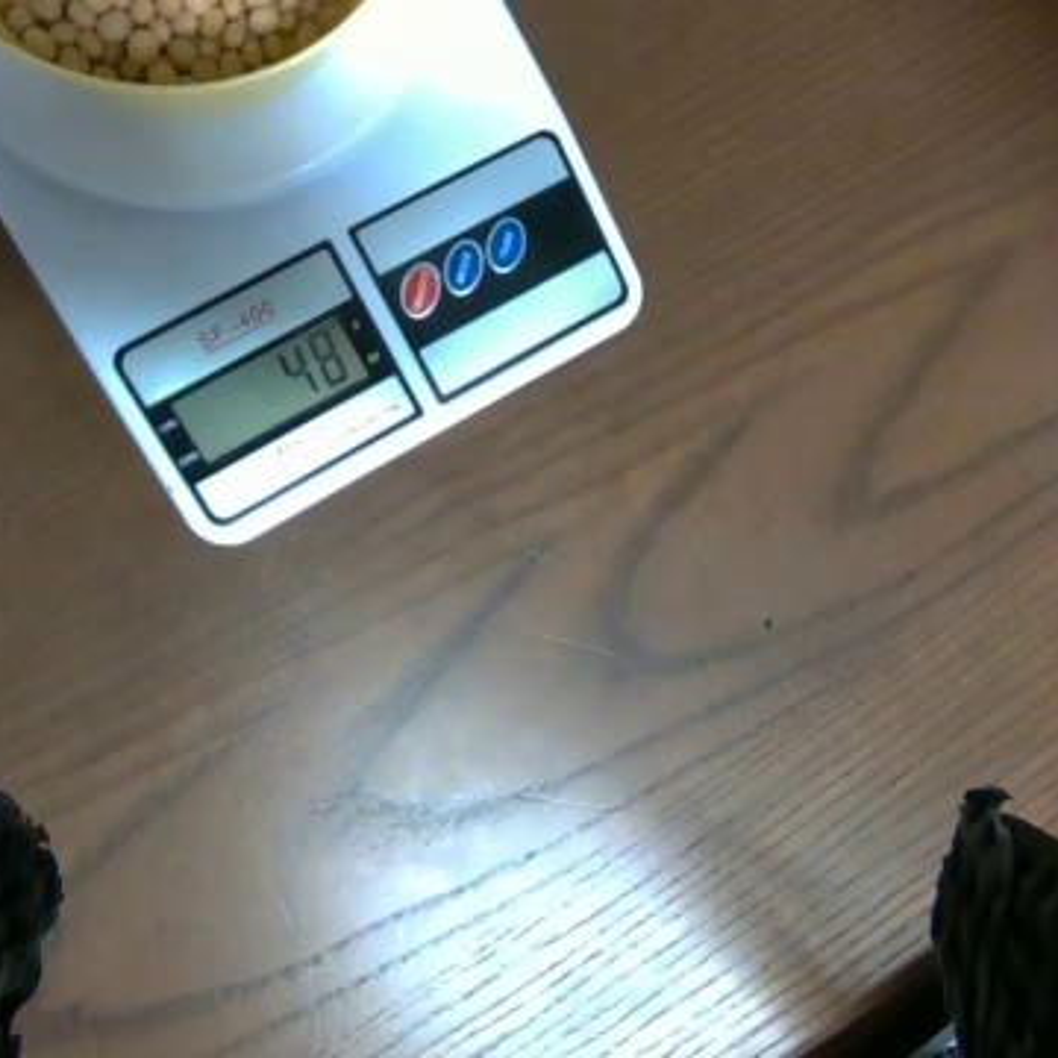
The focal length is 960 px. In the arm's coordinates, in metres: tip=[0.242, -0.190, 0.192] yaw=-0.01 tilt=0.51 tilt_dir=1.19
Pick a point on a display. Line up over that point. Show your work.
Display: pixel (310, 368)
Spot straight below the gripper: (367, 649)
Error right in the image: about -0.019 m
Error up in the image: about 0.082 m
Image right, in the arm's axes = (cos(yaw), sin(yaw)) = (cos(-0.01), sin(-0.01)) = (1.000, -0.010)
Image up, in the arm's axes = (-sin(yaw), cos(yaw)) = (0.010, 1.000)
Move = error right * image right + error up * image up = -0.019 * (1.000, -0.010) + 0.082 * (0.010, 1.000) = (-0.018, 0.082) m
Goal = tip + move = (0.242, -0.190) + (-0.018, 0.082) = (0.224, -0.108) m
Length of the move = sqrt((-0.018)^2 + 0.082^2) = 0.084 m
Lined up already (within 0.02 m)? 0.084 >= 0.02, so no
